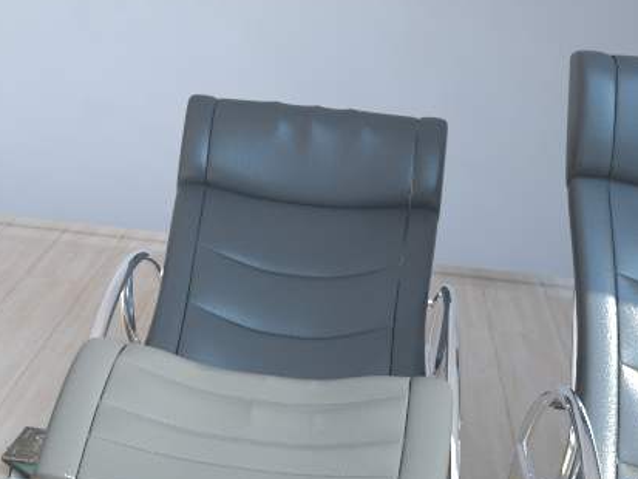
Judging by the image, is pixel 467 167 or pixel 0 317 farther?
pixel 467 167

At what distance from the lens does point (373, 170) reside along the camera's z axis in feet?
12.4

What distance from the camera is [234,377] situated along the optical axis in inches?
102

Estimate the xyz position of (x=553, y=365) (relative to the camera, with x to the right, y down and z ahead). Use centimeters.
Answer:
(79, 42, 484)

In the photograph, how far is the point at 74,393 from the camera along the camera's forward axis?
2361 millimetres

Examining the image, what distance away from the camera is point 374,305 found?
11.5 ft

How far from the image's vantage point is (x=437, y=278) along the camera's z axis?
567cm

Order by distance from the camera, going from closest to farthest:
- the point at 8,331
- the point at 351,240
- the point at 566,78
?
1. the point at 351,240
2. the point at 8,331
3. the point at 566,78

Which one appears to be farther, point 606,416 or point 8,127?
point 8,127

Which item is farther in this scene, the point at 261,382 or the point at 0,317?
the point at 0,317

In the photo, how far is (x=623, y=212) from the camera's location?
10.3 feet

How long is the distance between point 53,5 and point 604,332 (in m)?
3.27

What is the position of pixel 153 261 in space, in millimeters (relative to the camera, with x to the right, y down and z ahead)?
(-431, 59, 3574)

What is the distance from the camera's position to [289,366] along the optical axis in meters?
3.40

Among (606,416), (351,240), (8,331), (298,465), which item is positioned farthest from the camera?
(8,331)

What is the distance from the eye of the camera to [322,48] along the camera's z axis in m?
5.53

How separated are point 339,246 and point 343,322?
0.26m

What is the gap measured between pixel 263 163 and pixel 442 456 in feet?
5.33

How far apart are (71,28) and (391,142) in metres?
2.23

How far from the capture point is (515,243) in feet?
18.7

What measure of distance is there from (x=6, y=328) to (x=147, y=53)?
4.84 ft

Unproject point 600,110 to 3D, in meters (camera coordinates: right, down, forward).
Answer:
(0.62, -0.29, 3.12)

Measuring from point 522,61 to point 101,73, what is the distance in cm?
171
